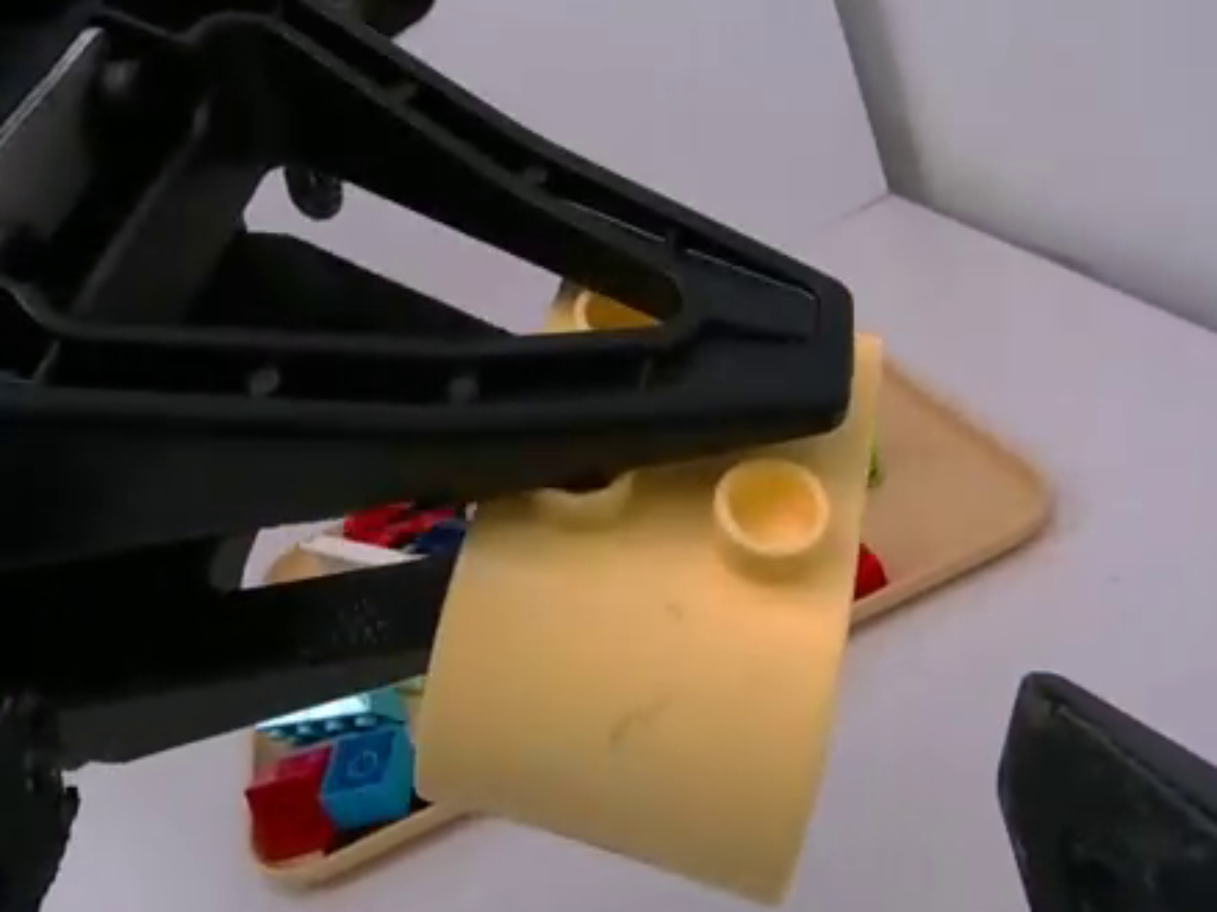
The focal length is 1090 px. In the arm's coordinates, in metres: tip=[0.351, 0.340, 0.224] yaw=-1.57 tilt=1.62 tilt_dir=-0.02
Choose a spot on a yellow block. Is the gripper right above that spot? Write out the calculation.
Yellow block: pixel (655, 652)
Where the gripper would land: (532, 743)
Gap right in the picture ≈ 0.013 m
Gap up in the picture ≈ -0.003 m
Picture right, in the arm's axes = (cos(yaw), sin(yaw)) = (cos(-1.57), sin(-1.57)) = (0.001, -1.000)
Picture up, in the arm's axes = (-sin(yaw), cos(yaw)) = (1.000, 0.001)
Move = gap right × picture right + gap up × picture up = 0.013 × (0.001, -1.000) + (-0.003) × (1.000, 0.001) = (-0.003, -0.013) m
New position = tip + move = (0.351, 0.340) + (-0.003, -0.013) = (0.348, 0.327) m
Distance to move = √((-0.003)² + (-0.013)²) = 0.013 m
Lined up (within 0.02 m)? 0.013 < 0.02, so yes
